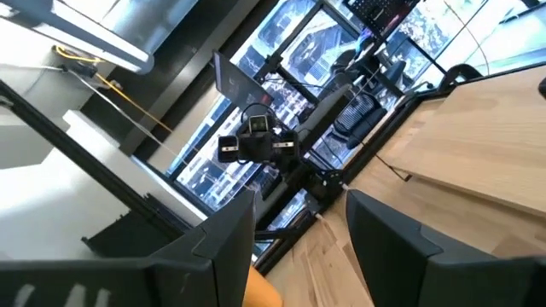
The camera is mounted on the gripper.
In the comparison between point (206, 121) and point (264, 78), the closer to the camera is point (264, 78).
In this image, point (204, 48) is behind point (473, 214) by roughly 3.61 m.
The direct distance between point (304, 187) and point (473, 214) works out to 0.47 m.
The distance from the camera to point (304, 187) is 0.78 m.
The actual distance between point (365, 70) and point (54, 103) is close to 3.77 m.
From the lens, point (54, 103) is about 3.38 m away.
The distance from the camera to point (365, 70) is 3.06 m.
